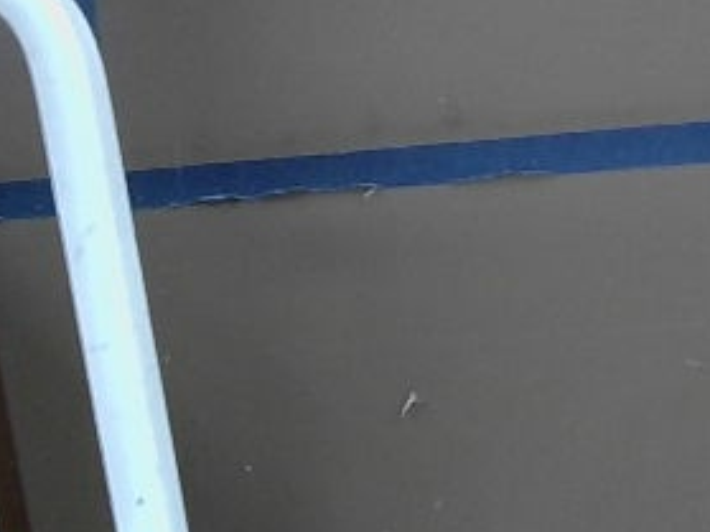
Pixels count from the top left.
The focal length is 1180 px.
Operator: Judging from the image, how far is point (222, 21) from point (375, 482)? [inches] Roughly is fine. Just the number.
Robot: 5
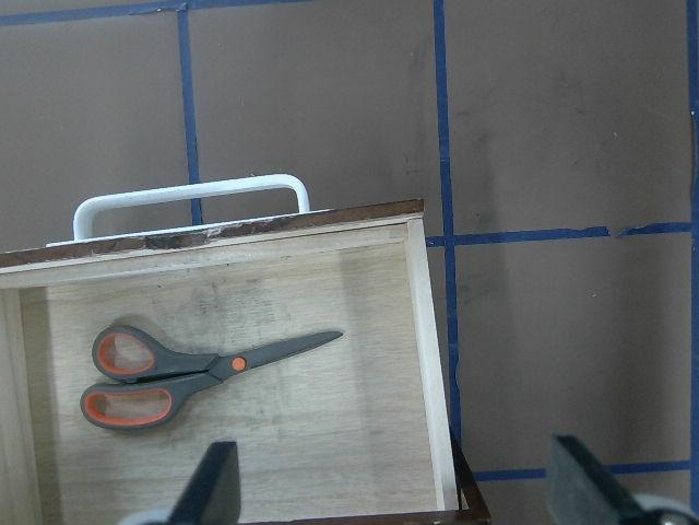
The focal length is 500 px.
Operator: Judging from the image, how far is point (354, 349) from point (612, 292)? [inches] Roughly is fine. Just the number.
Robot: 11
